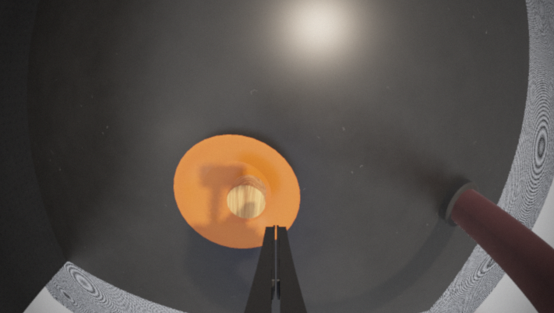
Work out how far the plate at (x=215, y=180) is from the camera's viewpoint.

Approximately 27.2cm.

If I'm looking through this camera, how far away is the cylinder at (x=247, y=196)?

It's roughly 24.5cm from the lens.

How much distance separates the camera from the spot at pixel (x=160, y=117)?

The depth is 25.0cm.

So how far away from us is the spot at pixel (x=376, y=91) in this picture?

It's about 24.1cm away.

What depth would a depth sensor at the camera report for the spot at pixel (x=329, y=132)?

Somewhere near 25.7cm.

Depth estimate for the spot at pixel (x=402, y=61), please.

22.8cm, roughly.

